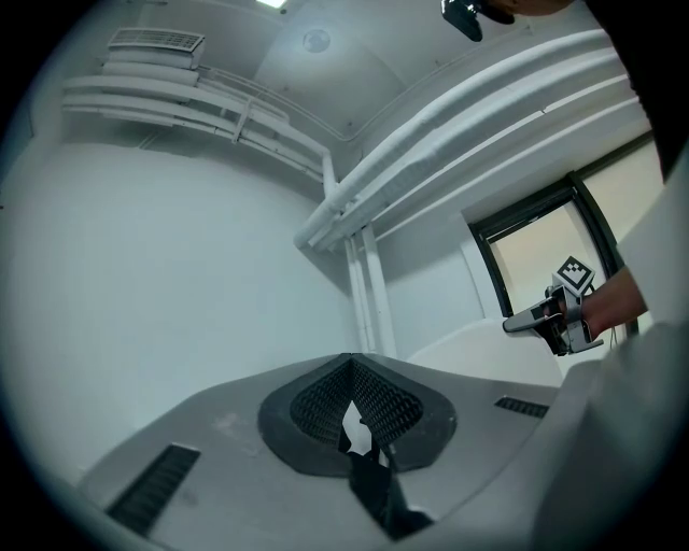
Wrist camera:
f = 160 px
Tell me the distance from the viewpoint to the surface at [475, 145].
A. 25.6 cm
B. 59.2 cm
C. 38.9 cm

B. 59.2 cm

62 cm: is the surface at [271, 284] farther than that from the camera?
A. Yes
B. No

A. Yes

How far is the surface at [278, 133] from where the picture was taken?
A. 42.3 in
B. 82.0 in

A. 42.3 in

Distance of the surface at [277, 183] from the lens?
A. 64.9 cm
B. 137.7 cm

B. 137.7 cm

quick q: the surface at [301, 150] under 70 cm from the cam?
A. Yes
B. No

B. No

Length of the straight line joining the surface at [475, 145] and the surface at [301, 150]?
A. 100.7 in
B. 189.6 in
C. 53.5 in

C. 53.5 in

